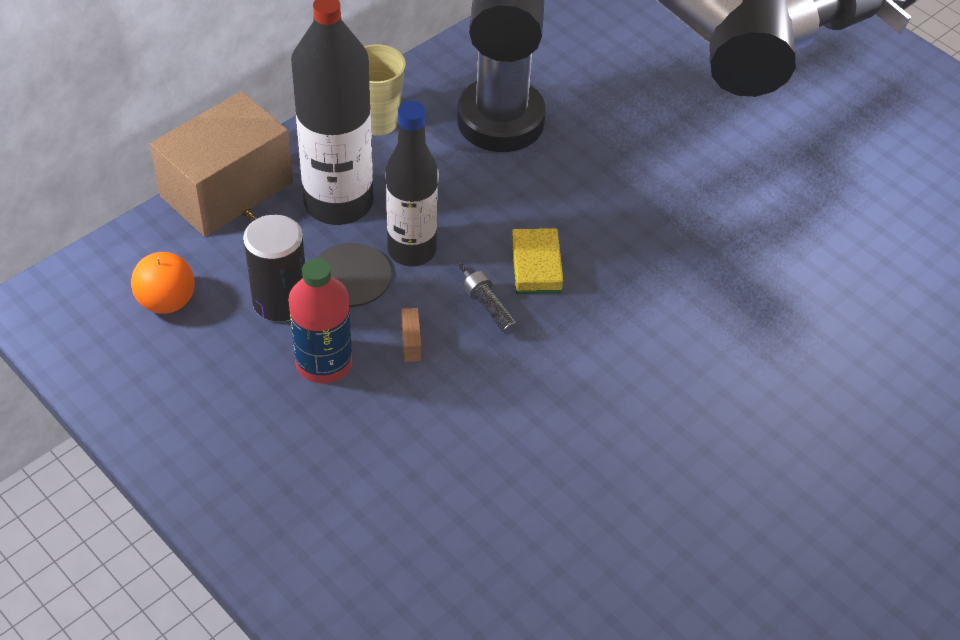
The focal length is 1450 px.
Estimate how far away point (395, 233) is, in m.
1.735
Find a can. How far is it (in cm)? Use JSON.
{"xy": [273, 264], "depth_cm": 162.5}
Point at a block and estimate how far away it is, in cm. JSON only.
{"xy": [411, 334], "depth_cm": 166.9}
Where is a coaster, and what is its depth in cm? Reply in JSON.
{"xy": [359, 271], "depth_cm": 175.9}
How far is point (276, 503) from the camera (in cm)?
155.8
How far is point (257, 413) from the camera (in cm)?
163.0
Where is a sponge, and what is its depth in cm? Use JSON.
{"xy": [537, 261], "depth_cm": 175.2}
